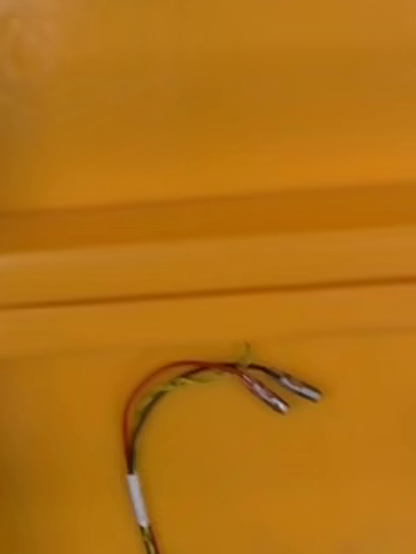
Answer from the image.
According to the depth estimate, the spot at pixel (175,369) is 28.2 cm from the camera.
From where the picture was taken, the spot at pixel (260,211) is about 24.0 cm away.
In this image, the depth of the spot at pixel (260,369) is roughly 27.9 cm.
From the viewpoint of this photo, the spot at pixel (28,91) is 26.1 cm away.
